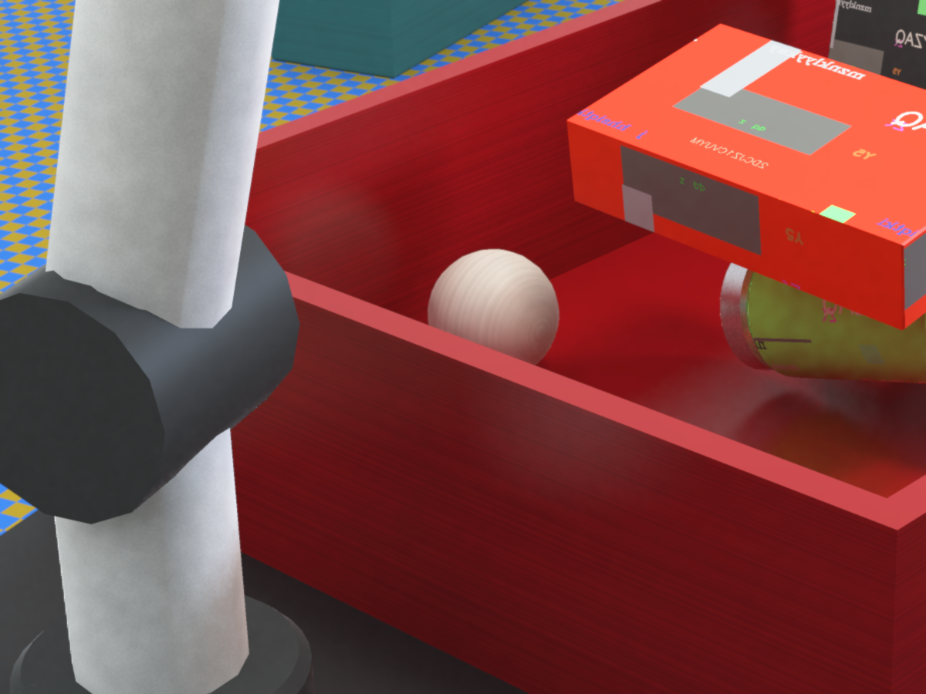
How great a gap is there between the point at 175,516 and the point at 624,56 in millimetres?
474

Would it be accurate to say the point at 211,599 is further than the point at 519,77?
No

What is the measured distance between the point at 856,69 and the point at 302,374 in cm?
27.7

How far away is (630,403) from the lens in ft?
2.713

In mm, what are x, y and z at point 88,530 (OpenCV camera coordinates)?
(-118, 58, 809)

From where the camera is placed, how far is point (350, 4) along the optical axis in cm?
338.4

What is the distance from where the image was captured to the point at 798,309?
3.413ft

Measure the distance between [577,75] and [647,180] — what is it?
0.588 feet

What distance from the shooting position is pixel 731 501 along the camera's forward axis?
0.790 meters

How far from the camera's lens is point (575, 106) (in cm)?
119.2

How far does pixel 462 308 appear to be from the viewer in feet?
3.561

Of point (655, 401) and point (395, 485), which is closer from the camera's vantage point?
point (395, 485)

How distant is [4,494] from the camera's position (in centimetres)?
237.3

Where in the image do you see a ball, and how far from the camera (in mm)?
[497,304], 1082 mm

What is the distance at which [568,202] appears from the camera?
120.7 centimetres

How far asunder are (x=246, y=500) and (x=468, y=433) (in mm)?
140

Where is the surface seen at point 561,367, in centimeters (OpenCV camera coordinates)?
(4.3, 0.9, 112.5)
